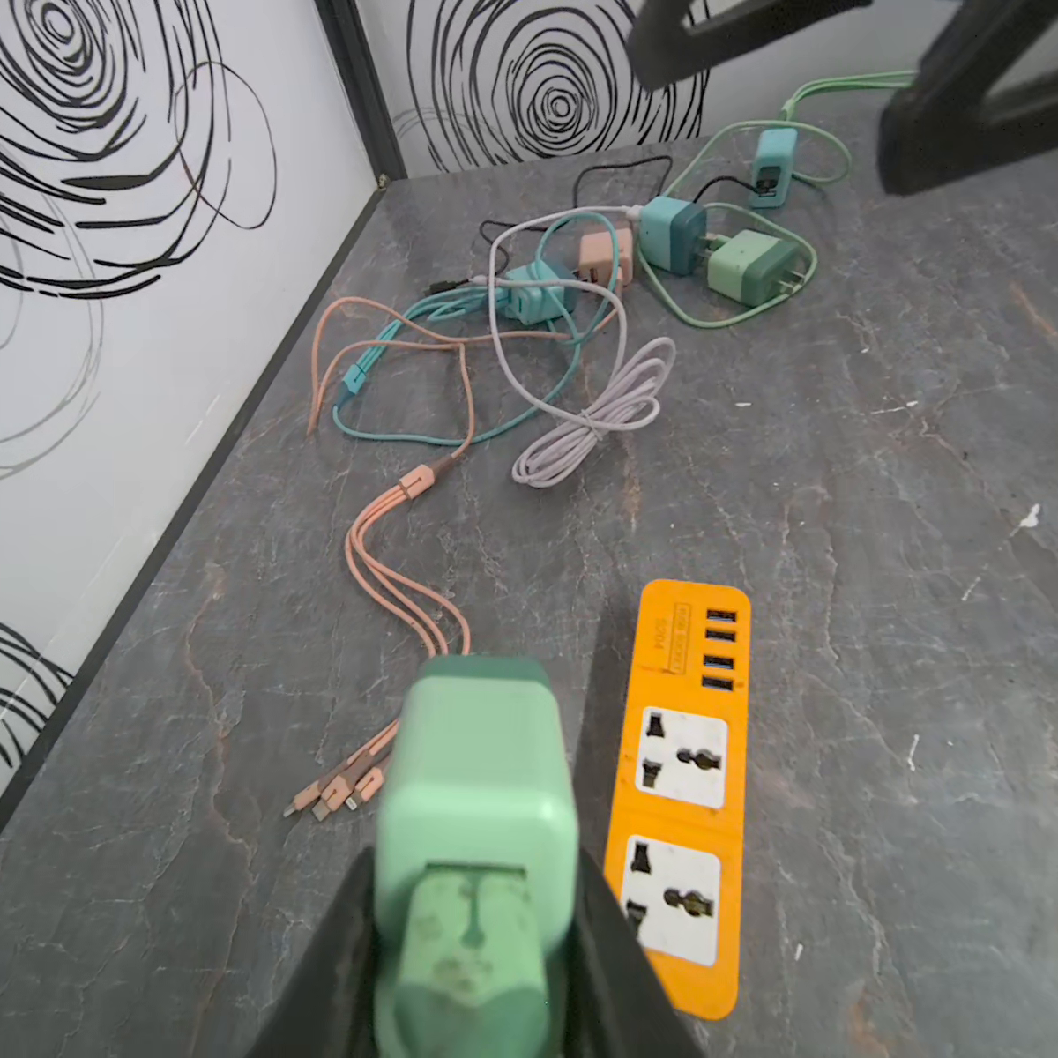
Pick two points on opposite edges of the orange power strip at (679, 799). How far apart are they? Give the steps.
Physical size ≈ 5.0 cm
Endpoints: (614, 797), (744, 801)
Size in pixels = √((744 - 614)² + (801 - 797)²) = 130 px
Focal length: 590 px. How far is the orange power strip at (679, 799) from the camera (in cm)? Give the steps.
Distance from the camera = focal length × physical size / size in pixels = 590 × 5.0 / 130 = 22.7 cm
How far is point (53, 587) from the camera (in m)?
0.409
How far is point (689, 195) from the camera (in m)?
0.517
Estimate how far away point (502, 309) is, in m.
0.481
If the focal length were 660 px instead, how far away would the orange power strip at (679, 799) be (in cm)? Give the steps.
Distance from the camera = focal length × physical size / size in pixels = 660 × 5.0 / 130 = 25.4 cm
